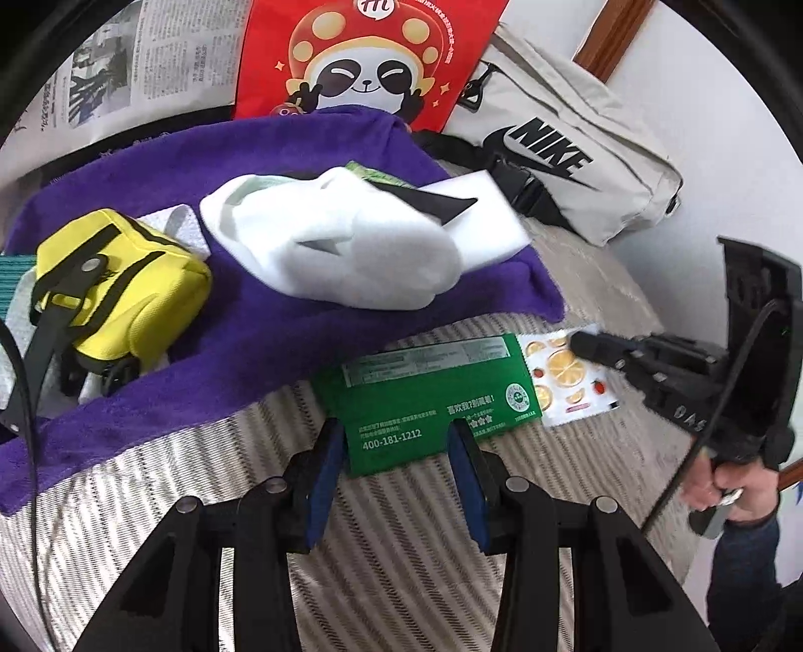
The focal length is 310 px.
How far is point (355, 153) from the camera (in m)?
0.23
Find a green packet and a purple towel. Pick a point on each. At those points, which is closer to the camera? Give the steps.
Green packet: at (394, 401), depth ≈ 14.1 cm
Purple towel: at (255, 340), depth ≈ 9.5 cm
Compare the depths: 9.5 < 14.1
Closer to the camera: purple towel
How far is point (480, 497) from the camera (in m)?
0.07
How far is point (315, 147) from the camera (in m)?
0.21
